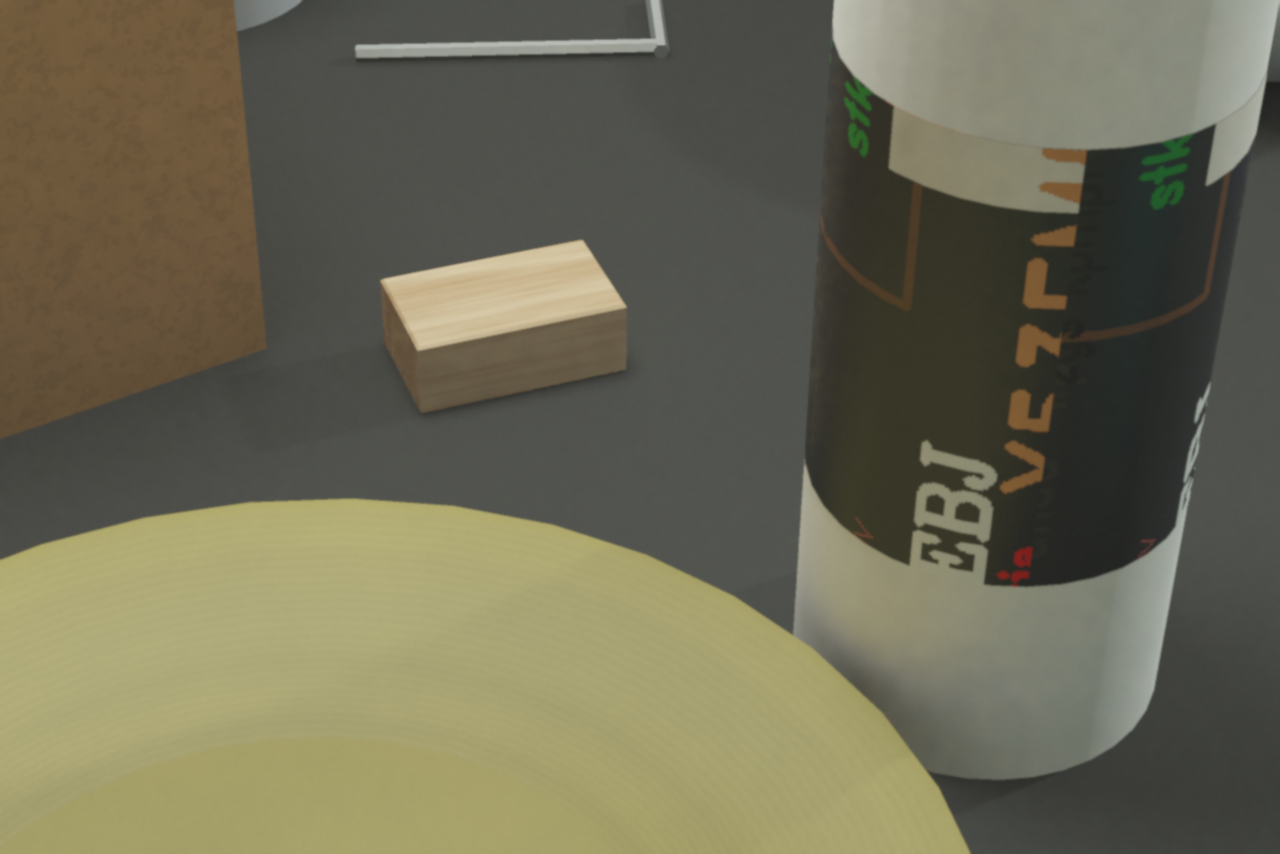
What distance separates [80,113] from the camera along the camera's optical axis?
0.441 metres

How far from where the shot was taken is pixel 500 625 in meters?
0.411

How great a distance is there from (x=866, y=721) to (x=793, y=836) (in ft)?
0.074

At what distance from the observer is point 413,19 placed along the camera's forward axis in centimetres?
59.7

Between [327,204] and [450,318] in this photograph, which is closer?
[450,318]

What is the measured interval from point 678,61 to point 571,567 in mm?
198

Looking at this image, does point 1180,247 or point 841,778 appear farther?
point 841,778

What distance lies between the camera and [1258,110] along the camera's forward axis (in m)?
0.351

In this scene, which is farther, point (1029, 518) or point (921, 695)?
point (921, 695)

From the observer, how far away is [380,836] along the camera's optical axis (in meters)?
0.385

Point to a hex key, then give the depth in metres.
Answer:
[527, 48], 0.581 metres

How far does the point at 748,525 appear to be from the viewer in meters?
0.451

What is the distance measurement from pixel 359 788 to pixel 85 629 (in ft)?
0.174

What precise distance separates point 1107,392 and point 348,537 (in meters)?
0.132

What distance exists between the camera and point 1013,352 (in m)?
0.352

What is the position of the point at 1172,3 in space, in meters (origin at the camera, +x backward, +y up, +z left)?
(-0.321, 0.053, -0.067)

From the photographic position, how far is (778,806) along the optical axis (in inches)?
14.96

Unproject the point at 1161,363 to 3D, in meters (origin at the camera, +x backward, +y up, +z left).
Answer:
(-0.359, 0.009, -0.073)
